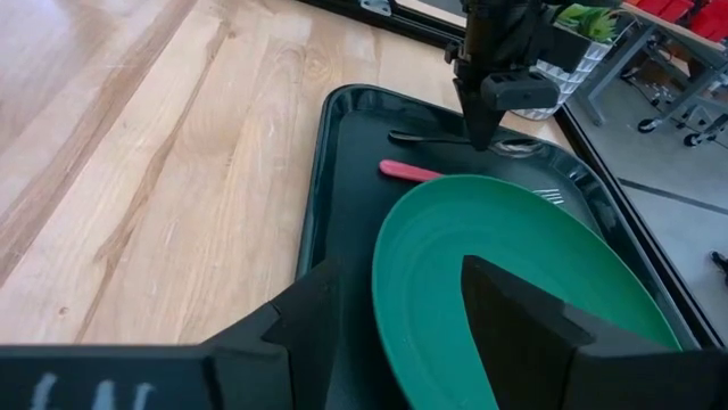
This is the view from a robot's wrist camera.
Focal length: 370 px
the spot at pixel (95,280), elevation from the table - 0 mm
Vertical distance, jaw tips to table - 140 mm
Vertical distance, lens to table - 226 mm
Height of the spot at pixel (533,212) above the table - 32 mm
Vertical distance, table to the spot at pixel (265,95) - 0 mm
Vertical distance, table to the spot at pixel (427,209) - 26 mm
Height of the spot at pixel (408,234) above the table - 21 mm
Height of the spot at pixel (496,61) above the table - 112 mm
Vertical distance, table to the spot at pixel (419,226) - 21 mm
